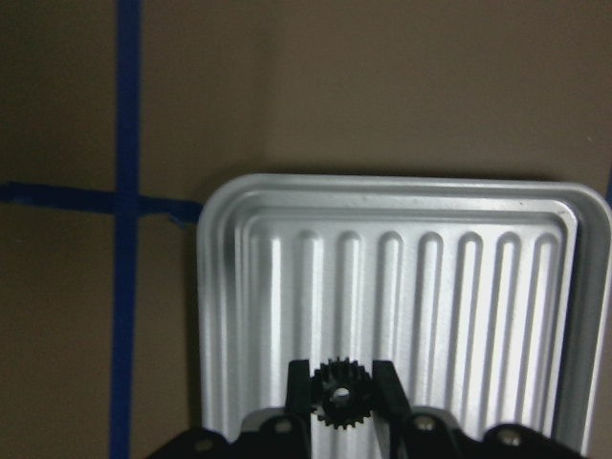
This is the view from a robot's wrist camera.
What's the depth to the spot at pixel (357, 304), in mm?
Roughly 219mm.
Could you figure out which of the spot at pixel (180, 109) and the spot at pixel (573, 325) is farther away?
The spot at pixel (573, 325).
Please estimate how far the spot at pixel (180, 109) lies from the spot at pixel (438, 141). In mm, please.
Roughly 120mm.
